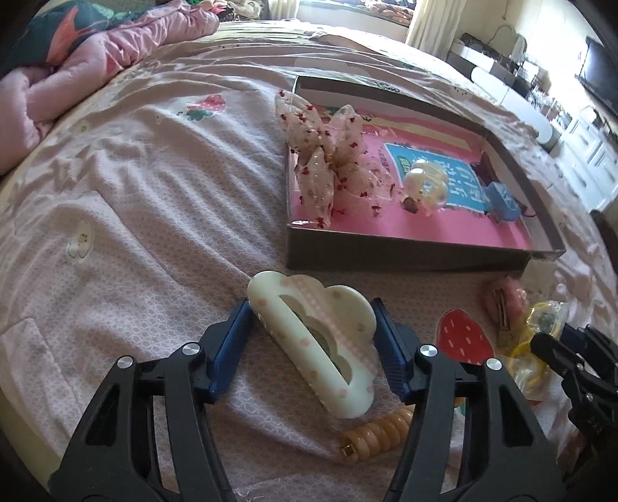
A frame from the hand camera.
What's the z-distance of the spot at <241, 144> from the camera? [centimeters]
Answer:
About 18.9 cm from the camera.
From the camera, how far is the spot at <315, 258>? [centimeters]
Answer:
Its depth is about 12.8 cm.
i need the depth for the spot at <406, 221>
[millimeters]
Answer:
Looks like 172 mm.
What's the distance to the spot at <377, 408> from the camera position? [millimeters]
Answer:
Approximately 97 mm.
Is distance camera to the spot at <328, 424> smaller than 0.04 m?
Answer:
No
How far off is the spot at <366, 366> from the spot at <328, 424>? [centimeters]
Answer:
I'd say 3.5 cm.
